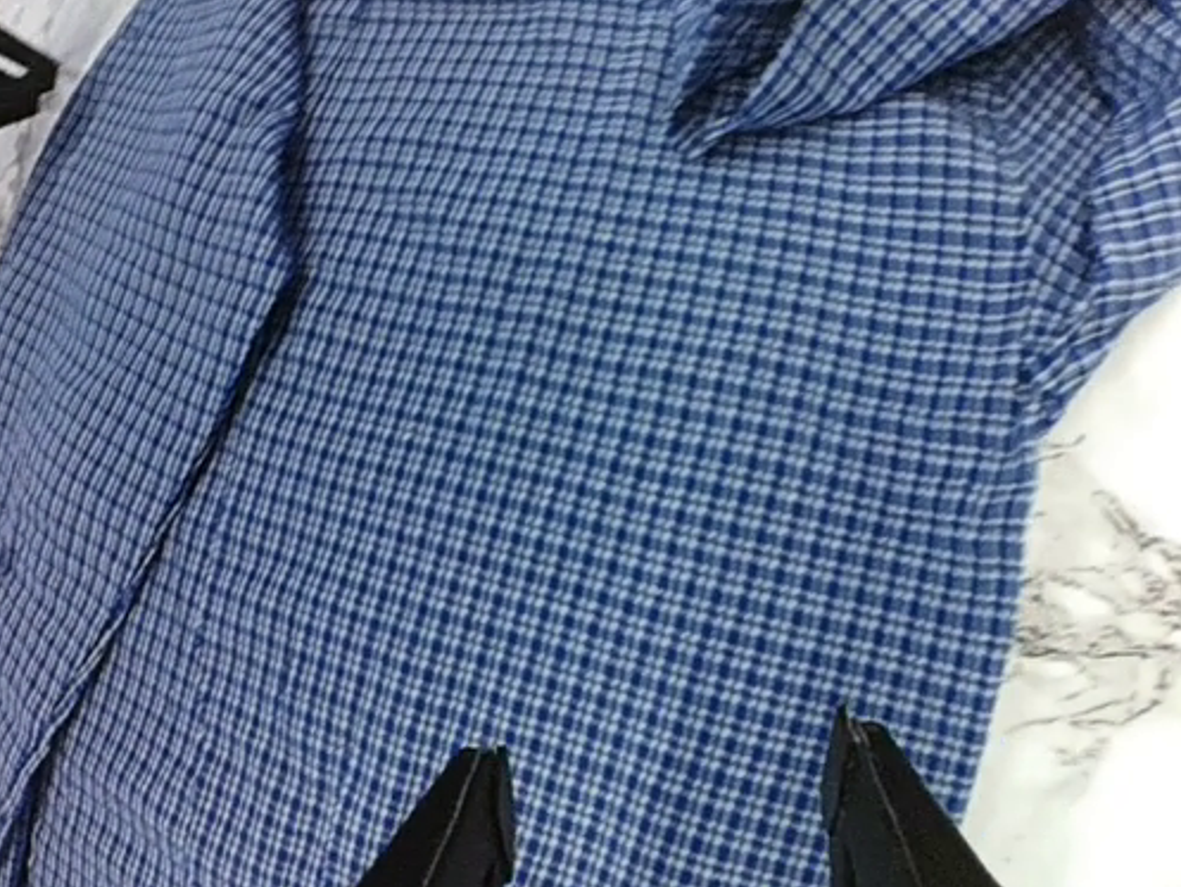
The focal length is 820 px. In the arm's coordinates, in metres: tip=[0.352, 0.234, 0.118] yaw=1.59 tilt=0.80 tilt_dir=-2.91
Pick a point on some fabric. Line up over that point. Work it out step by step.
Fabric: at (576, 250)
Going straight down, the gripper lands at: (740, 707)
Error right in the image ≈ -0.042 m
Error up in the image ≈ 0.129 m
Image right, in the arm's axes = (cos(yaw), sin(yaw)) = (cos(1.59), sin(1.59)) = (-0.019, 1.000)
Image up, in the arm's axes = (-sin(yaw), cos(yaw)) = (-1.000, -0.019)
Move = error right * image right + error up * image up = -0.042 * (-0.019, 1.000) + 0.129 * (-1.000, -0.019) = (-0.128, -0.044) m
Target = tip + move = (0.352, 0.234) + (-0.128, -0.044) = (0.224, 0.190) m
Length of the move = sqrt((-0.128)^2 + (-0.044)^2) = 0.135 m
Already lined up (within 0.02 m)? 0.135 >= 0.02, so no
